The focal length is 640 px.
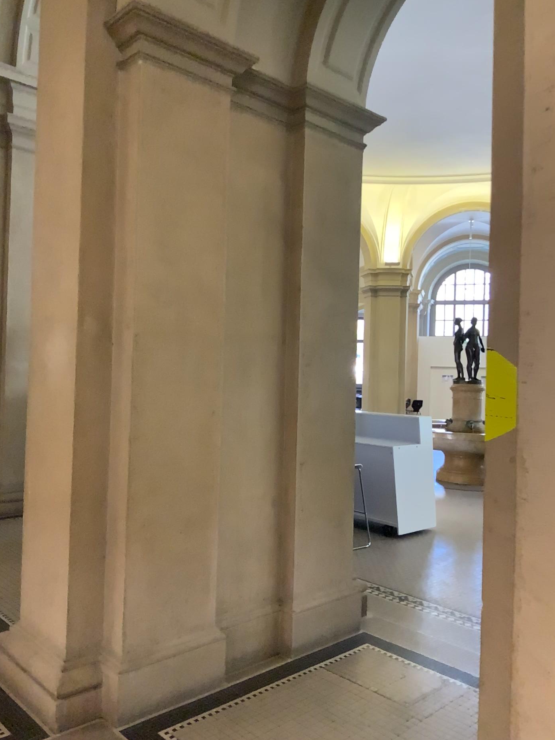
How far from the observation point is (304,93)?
3673 millimetres

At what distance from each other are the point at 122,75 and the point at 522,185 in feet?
7.11

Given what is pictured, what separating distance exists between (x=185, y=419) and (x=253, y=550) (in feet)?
3.12

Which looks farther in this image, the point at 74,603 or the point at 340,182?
the point at 340,182

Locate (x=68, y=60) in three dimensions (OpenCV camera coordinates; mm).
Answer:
(-1019, -1509, 3074)

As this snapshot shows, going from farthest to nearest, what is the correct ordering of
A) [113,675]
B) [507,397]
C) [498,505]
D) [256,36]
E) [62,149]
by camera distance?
1. [256,36]
2. [62,149]
3. [113,675]
4. [507,397]
5. [498,505]

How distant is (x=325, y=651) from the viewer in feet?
12.0

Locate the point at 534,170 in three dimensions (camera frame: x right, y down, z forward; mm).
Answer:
(555, -431, 1370)

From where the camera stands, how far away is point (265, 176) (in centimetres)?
363

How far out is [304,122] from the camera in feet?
12.2

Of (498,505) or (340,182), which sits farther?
(340,182)

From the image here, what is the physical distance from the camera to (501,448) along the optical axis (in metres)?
1.49

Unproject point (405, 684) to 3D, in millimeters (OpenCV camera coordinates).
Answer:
(656, 1606, 3278)

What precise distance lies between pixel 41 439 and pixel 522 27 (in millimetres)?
2559

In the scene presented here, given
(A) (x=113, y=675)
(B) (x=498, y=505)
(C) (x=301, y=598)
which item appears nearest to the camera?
(B) (x=498, y=505)

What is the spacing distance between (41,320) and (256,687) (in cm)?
212

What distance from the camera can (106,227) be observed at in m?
2.98

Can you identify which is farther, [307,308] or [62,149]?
[307,308]

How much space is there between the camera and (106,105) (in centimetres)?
295

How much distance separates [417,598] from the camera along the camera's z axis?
4494mm

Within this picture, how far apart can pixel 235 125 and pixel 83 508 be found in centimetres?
212

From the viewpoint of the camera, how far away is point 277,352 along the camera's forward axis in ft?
12.1

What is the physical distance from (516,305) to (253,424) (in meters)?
2.18
